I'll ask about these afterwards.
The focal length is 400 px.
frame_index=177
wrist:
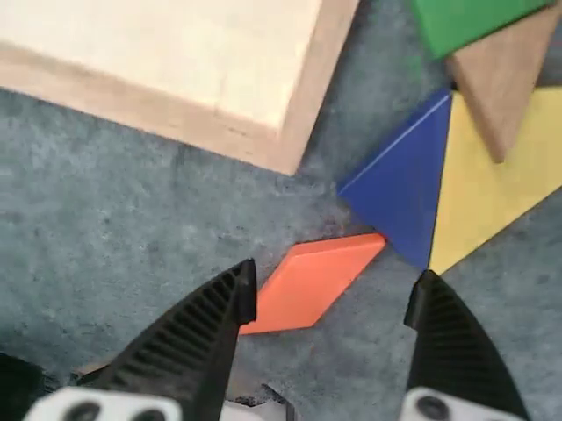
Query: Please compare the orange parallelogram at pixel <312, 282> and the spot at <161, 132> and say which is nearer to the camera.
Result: spot at <161, 132>
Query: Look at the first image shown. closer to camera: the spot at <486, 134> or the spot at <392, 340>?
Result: spot at <486, 134>
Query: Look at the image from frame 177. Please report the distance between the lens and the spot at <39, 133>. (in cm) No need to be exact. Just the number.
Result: 14
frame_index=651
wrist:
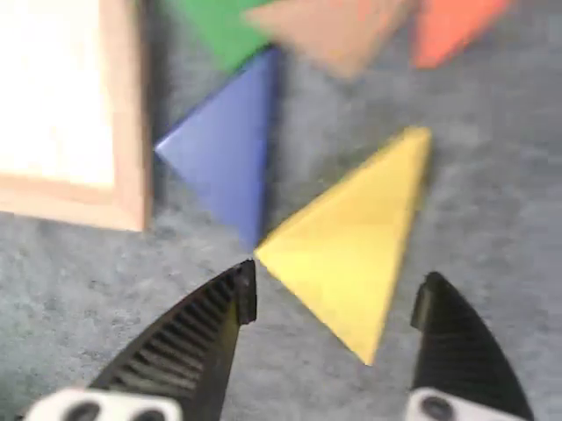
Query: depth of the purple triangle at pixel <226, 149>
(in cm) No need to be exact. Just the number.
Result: 13
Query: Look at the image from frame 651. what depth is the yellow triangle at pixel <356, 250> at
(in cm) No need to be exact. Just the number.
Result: 14
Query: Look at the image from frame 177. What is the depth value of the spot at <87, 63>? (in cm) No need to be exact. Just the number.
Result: 13
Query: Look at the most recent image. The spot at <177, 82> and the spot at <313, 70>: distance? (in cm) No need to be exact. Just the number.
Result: 4
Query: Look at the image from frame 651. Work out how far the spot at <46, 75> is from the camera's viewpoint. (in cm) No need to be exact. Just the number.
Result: 12
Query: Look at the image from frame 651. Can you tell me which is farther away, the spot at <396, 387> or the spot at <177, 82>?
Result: spot at <396, 387>
